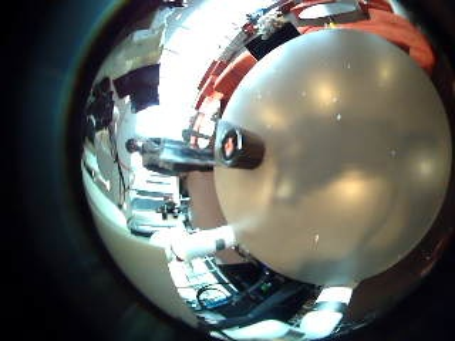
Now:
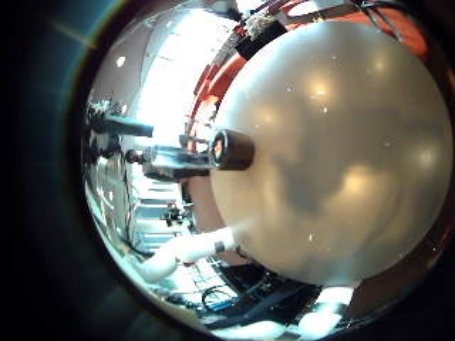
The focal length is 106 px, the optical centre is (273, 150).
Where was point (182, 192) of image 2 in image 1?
[180, 186]
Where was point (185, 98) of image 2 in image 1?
[189, 93]
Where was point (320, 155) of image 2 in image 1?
[328, 158]
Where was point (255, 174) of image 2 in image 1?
[261, 173]
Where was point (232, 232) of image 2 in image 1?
[234, 230]
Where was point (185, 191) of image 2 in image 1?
[183, 185]
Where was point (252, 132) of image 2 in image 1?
[263, 132]
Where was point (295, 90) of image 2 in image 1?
[305, 93]
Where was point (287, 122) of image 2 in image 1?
[297, 125]
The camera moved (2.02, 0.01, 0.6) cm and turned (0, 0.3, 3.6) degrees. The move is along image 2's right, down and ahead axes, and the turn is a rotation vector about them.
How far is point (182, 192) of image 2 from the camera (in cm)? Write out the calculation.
In image 1: (180, 186)
Lens distortion: too large to triangulate
Depth by eye ≈ 383.9 cm
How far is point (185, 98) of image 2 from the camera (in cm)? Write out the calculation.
In image 1: (189, 93)
Lens distortion: too large to triangulate
Depth by eye ≈ 354.3 cm
